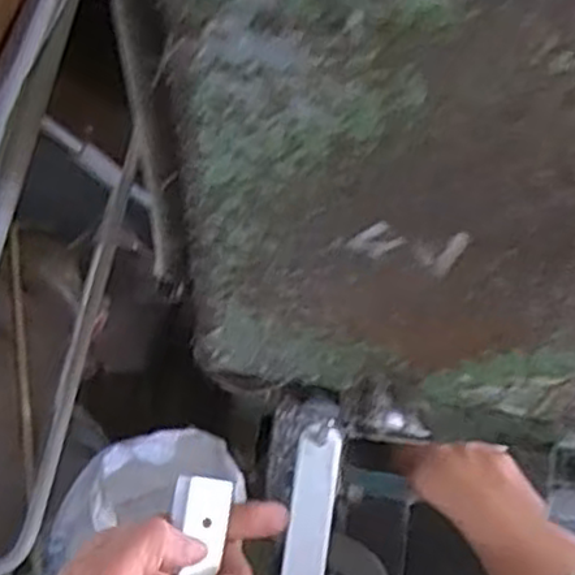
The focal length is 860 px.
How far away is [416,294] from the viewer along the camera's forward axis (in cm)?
14.8

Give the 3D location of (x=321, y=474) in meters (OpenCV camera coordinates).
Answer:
(0.015, 0.080, 0.365)

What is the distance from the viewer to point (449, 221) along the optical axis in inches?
5.01

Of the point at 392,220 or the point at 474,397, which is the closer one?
the point at 392,220

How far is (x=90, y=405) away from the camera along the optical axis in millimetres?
1427

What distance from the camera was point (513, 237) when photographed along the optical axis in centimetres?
12.9

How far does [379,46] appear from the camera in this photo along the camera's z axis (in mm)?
98

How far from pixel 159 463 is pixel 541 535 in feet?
2.53

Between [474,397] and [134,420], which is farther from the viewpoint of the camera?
[134,420]

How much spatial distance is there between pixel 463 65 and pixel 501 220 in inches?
1.24

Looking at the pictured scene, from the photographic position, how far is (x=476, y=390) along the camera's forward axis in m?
0.18

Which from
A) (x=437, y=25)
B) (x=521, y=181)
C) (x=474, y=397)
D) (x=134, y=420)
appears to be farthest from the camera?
(x=134, y=420)

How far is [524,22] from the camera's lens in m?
0.09

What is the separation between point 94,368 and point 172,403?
6.80 inches

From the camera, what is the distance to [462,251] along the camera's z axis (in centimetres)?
13.4

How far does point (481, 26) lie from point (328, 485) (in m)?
0.29

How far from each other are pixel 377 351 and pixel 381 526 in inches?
44.51

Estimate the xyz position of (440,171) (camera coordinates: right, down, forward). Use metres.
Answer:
(0.020, -0.015, 0.117)

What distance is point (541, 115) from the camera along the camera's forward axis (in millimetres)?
104

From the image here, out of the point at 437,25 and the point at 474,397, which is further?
the point at 474,397

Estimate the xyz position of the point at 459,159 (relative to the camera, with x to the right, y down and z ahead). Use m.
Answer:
(0.022, -0.016, 0.114)

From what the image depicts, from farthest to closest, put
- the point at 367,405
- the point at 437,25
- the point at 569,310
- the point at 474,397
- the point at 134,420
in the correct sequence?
the point at 134,420 → the point at 367,405 → the point at 474,397 → the point at 569,310 → the point at 437,25
